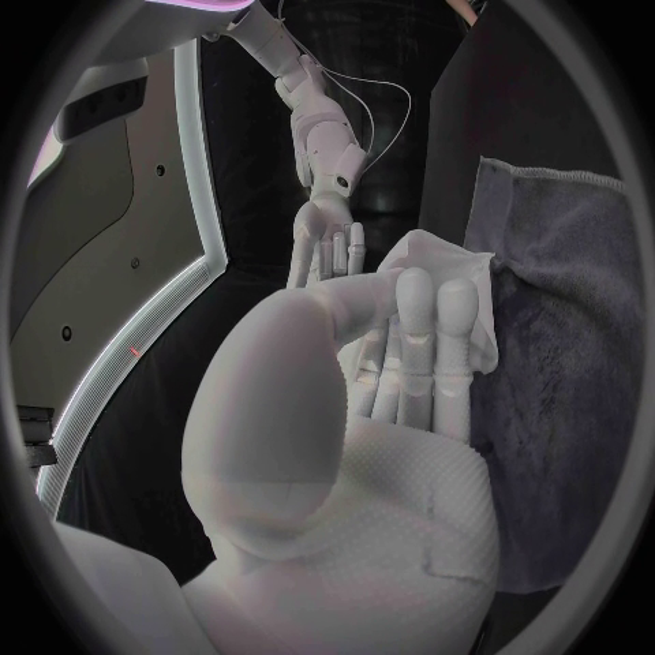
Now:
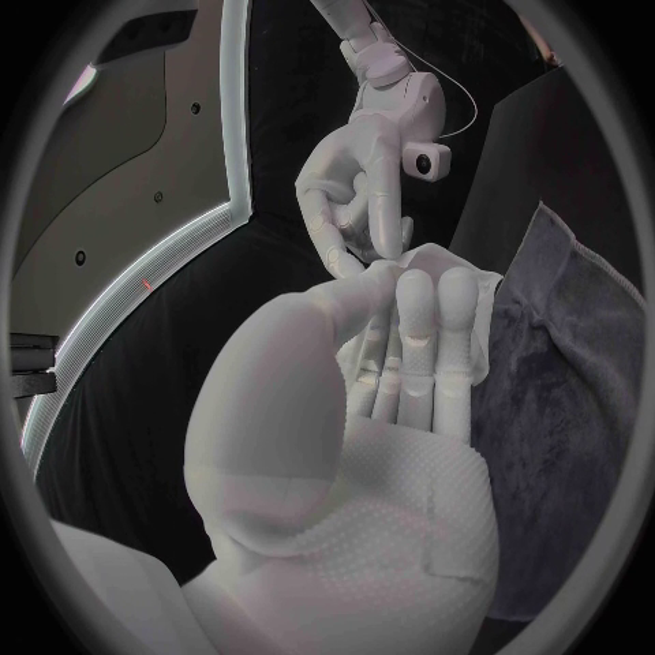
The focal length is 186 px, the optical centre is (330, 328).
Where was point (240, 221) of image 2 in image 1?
[218, 272]
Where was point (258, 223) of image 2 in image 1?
[235, 269]
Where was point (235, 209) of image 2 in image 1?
[211, 261]
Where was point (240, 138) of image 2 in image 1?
[207, 191]
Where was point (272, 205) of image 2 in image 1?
[245, 249]
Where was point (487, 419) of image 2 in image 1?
[475, 385]
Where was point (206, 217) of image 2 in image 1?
[184, 274]
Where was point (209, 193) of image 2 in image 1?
[184, 250]
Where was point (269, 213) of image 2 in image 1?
[244, 258]
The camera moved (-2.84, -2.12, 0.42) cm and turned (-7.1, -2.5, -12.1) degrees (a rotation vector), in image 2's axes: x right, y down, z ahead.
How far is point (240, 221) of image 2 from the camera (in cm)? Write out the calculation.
Match in image 1: (218, 272)
Lens distortion: too large to triangulate
Depth by eye: about 145.0 cm
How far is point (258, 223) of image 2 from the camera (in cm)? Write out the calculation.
Match in image 1: (235, 269)
Lens distortion: too large to triangulate
Depth by eye: about 146.4 cm
